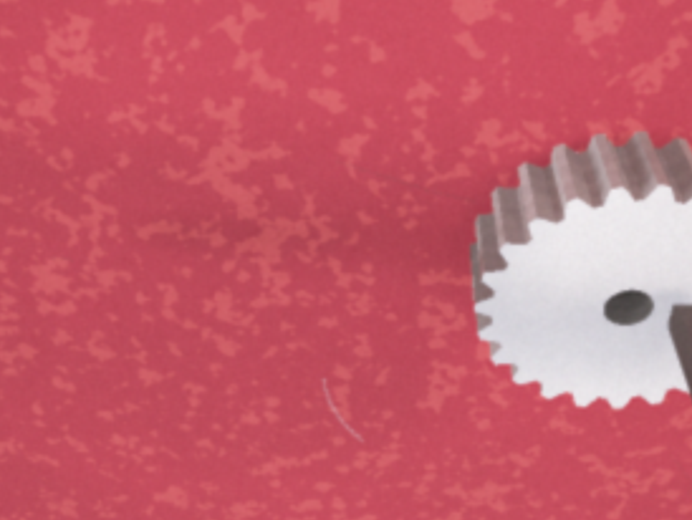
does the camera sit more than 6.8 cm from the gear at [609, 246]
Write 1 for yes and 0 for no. 1
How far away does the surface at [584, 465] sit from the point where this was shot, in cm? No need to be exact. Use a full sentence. The surface at [584, 465] has a depth from the camera of 15 cm.
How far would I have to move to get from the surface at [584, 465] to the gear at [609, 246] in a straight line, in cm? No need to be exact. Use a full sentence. Between the surface at [584, 465] and the gear at [609, 246], the distance is 6 cm.
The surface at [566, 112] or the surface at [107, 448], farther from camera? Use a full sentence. From the camera's viewpoint, the farther of the surface at [566, 112] and the surface at [107, 448] is the surface at [107, 448].
